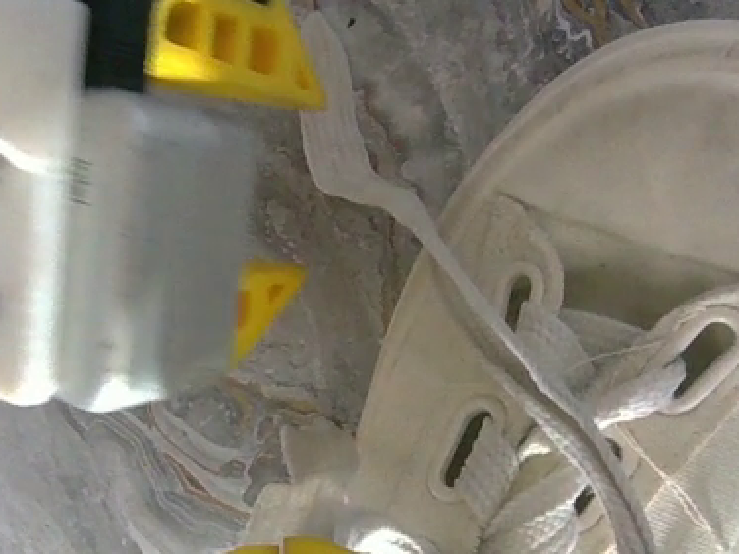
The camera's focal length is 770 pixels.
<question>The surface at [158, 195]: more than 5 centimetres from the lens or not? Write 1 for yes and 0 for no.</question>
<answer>1</answer>
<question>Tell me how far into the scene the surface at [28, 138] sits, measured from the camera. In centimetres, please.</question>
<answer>About 9.0 centimetres from the camera.</answer>
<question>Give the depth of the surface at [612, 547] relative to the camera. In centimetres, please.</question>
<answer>15.6 centimetres.</answer>
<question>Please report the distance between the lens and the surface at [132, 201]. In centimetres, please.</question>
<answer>9.4 centimetres.</answer>
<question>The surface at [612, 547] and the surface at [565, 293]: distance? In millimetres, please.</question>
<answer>Roughly 52 millimetres in a straight line.</answer>
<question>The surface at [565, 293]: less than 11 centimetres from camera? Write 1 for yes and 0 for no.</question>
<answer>0</answer>
